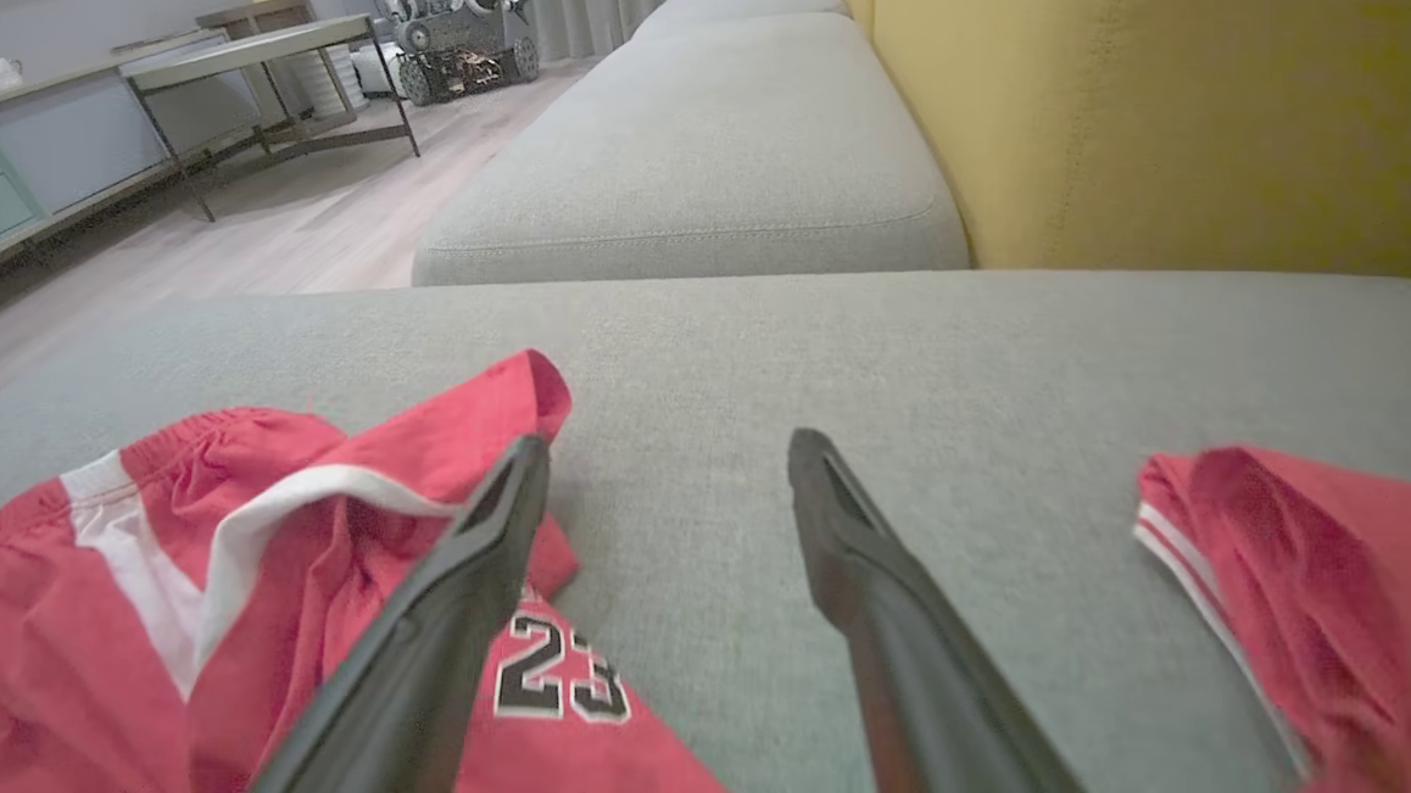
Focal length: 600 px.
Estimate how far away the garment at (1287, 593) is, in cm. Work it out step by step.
True span ≈ 7.3 cm
Edge pixels: (1287, 456), (1287, 742)
Apparent span = 742 − 456 = 286 px
Depth = focal length × true span ÷ apparent span = 600 × 7.3 ÷ 286 = 15.3 cm
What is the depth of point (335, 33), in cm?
189.1
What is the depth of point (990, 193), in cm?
52.1
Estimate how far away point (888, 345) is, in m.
0.29
